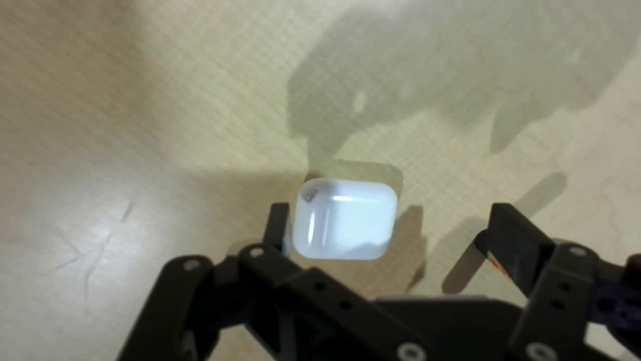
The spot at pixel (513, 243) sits 14 centimetres from the camera.
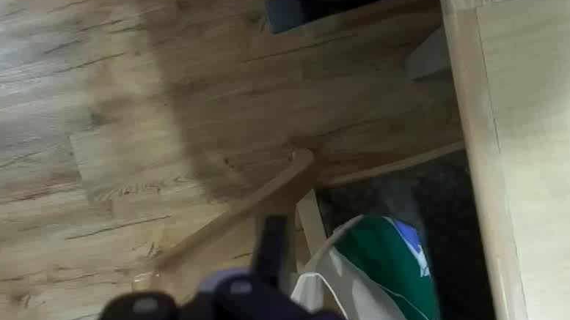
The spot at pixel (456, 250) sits 74 centimetres from the camera.
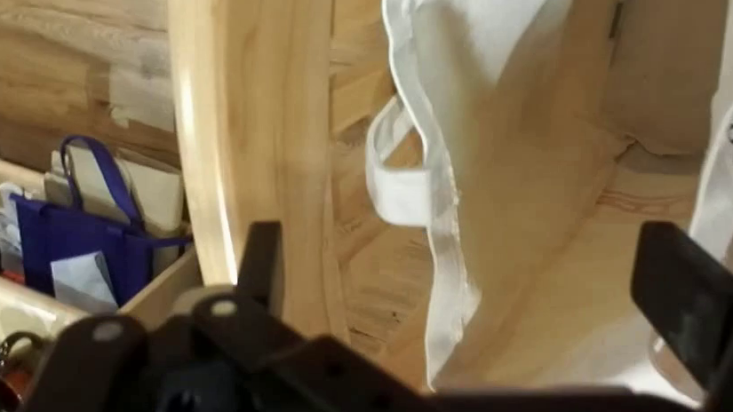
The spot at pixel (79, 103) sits 150 centimetres from the camera.
